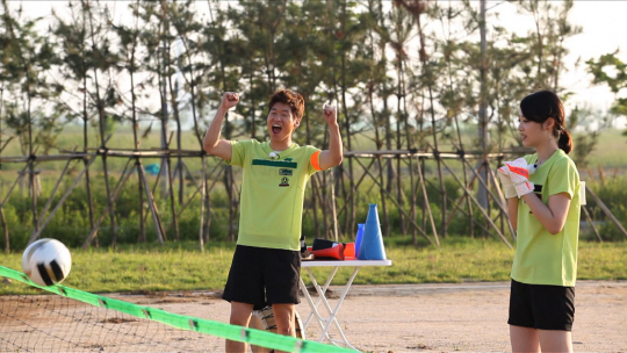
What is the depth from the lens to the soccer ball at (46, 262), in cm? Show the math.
Edges: (21, 262), (71, 262)
Actual span parallel to the image plane ≈ 28.5 cm
Span in pixels = 71 - 21 = 50 px
Focal length ≈ 1870 px
Depth = focal length · actual span / span in pixels = 1870 · 28.5 / 50 = 1065.9 cm
